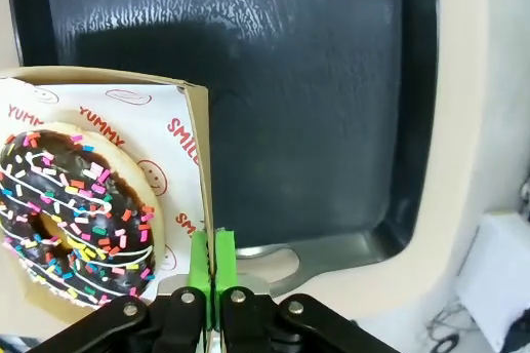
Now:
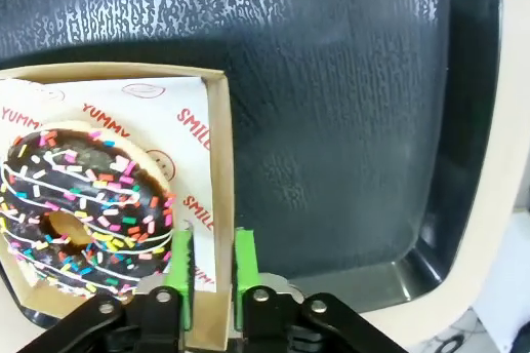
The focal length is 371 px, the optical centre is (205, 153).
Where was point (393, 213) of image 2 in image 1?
[363, 192]
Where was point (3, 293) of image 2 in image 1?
hidden
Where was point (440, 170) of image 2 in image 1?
[398, 159]
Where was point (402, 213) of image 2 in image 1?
[371, 192]
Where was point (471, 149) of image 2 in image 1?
[419, 142]
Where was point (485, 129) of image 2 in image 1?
[428, 128]
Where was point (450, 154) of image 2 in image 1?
[404, 147]
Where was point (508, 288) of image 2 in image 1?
[499, 287]
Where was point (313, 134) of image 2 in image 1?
[301, 133]
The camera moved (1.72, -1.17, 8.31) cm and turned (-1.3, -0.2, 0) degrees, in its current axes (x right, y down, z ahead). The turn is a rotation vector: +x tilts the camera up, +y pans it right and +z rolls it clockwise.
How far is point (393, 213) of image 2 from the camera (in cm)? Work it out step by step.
Same point in image 1: (363, 192)
Lens distortion: too large to triangulate
Estimated depth ≈ 21.2 cm
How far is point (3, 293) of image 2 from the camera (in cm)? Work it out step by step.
Same point in image 1: hidden, so can't triangulate
Estimated depth ≈ 24.4 cm
